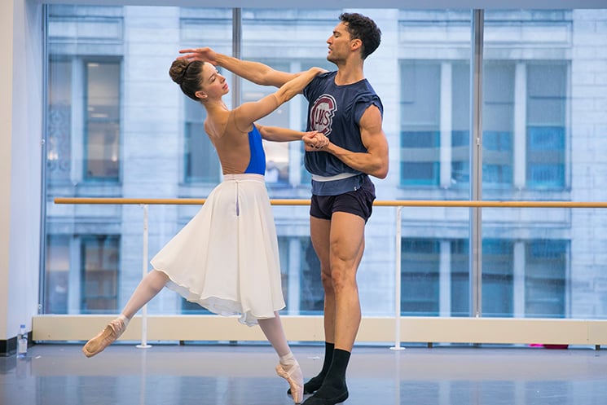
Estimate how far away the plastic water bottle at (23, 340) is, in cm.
879.0
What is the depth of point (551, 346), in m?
10.088
